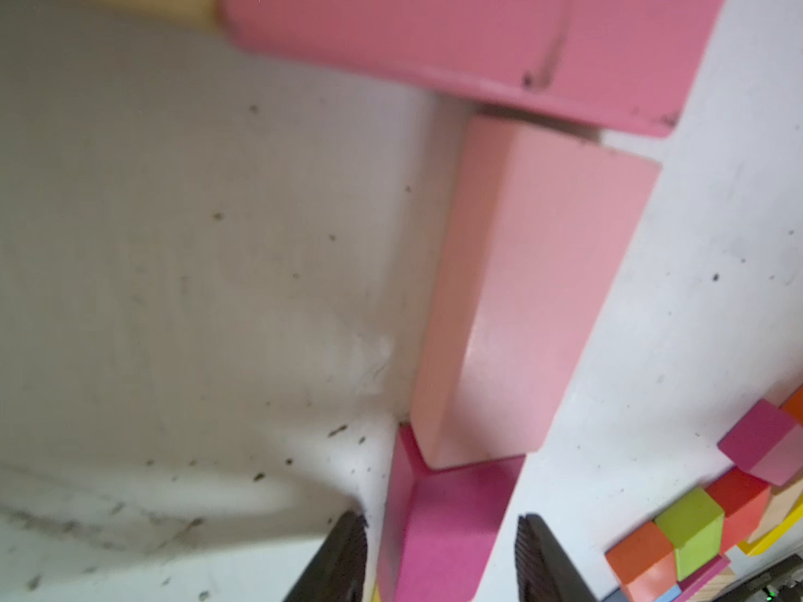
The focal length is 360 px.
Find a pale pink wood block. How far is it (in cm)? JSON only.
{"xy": [552, 196], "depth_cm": 5.4}
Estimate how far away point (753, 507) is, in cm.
19.0
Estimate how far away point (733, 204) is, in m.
0.089
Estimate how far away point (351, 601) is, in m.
0.082
